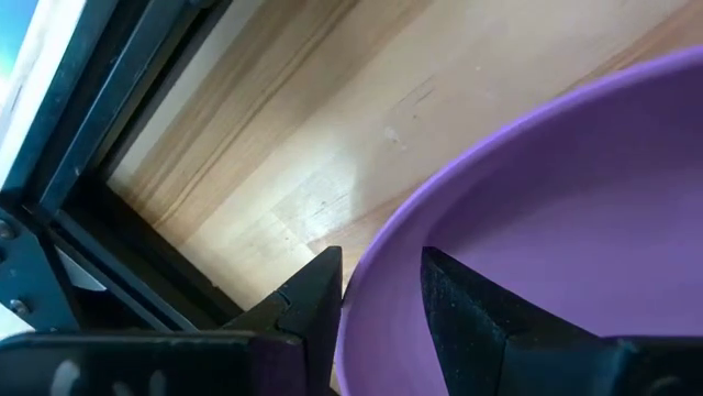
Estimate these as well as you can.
[request] Camera distance of the spot at pixel (x=436, y=193)? Answer in centimetres.
[reply] 9.9 cm
[request] I'd like to know how much farther the spot at pixel (x=605, y=210) is than the spot at pixel (x=324, y=350) from where the camera is. Answer in centimetres.
[reply] 2.8 cm
[request] ok so the spot at pixel (x=481, y=261) and the spot at pixel (x=448, y=339), which one is further away from the camera in this shot
[reply] the spot at pixel (x=481, y=261)
[request] What's the range from the camera to the spot at pixel (x=343, y=186)? Answer in centimetres.
[reply] 11.3 cm
[request] What is the distance between the camera and the spot at pixel (x=314, y=340)? Answer in centimetres.
[reply] 6.1 cm
[request] Length of the straight line joining the spot at pixel (x=314, y=340) and the spot at pixel (x=324, y=350)? Answer in centimetres.
[reply] 1.3 cm
